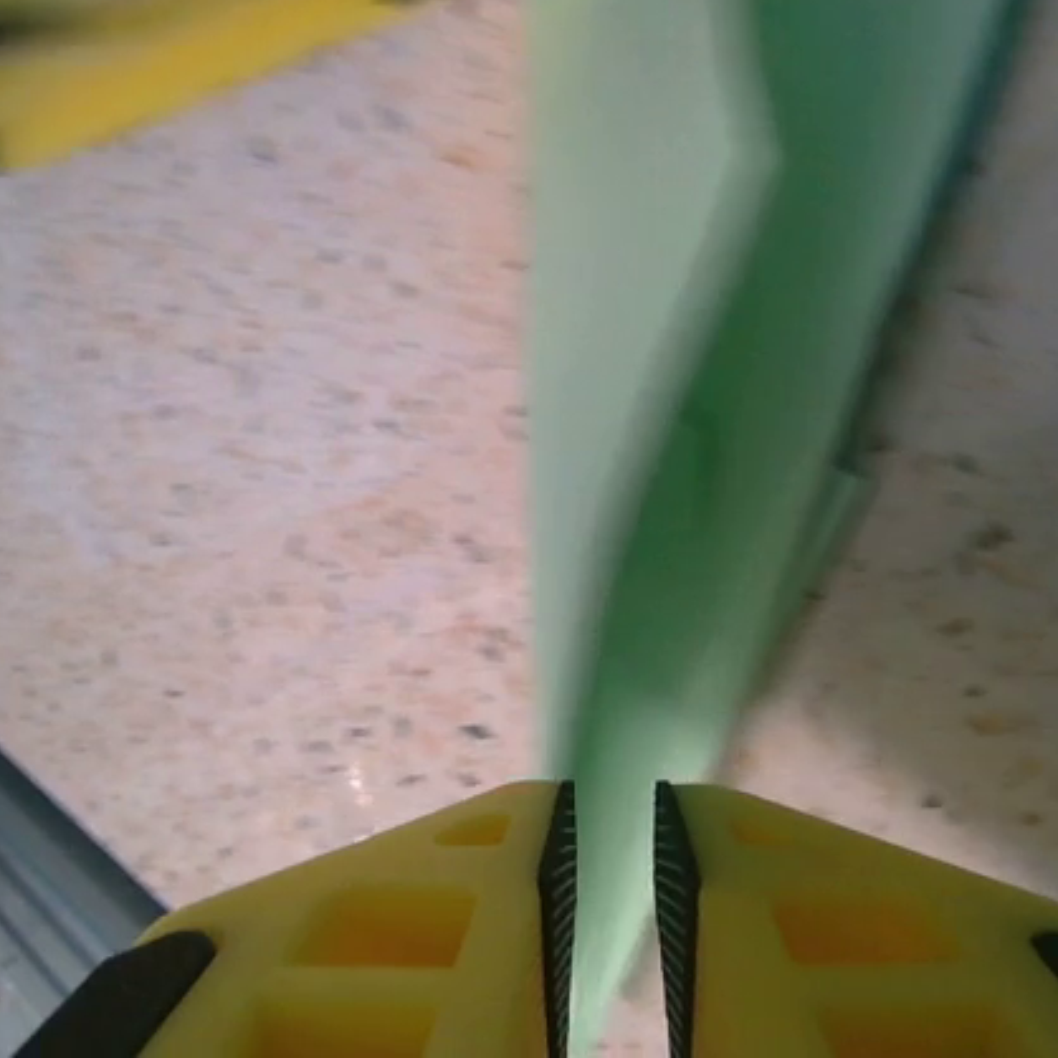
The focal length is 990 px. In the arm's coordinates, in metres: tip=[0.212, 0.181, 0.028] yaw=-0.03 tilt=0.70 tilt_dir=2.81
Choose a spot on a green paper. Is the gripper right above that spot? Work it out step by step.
Green paper: pixel (763, 39)
Where the gripper would land: (746, 728)
Offset right in the picture ≈ 0.001 m
Offset up in the picture ≈ 0.071 m
Picture right, in the arm's axes = (cos(yaw), sin(yaw)) = (cos(-0.03), sin(-0.03)) = (1.000, -0.030)
Picture up, in the arm's axes = (-sin(yaw), cos(yaw)) = (0.030, 1.000)
Move = offset right × picture right + offset up × picture up = 0.001 × (1.000, -0.030) + 0.071 × (0.030, 1.000) = (0.003, 0.071) m
New position = tip + move = (0.212, 0.181) + (0.003, 0.071) = (0.215, 0.252) m
Distance to move = √(0.003² + 0.071²) = 0.071 m
Lined up (within 0.02 m)? 0.071 ≥ 0.02, so no
